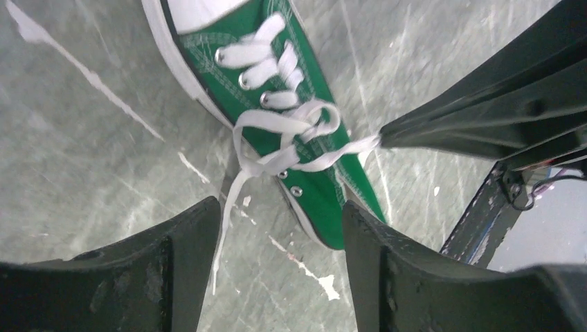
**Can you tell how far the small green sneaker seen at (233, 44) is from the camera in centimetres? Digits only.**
16.8

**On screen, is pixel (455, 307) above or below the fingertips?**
below

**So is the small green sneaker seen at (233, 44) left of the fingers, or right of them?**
left

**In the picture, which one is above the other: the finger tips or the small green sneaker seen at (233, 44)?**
the small green sneaker seen at (233, 44)

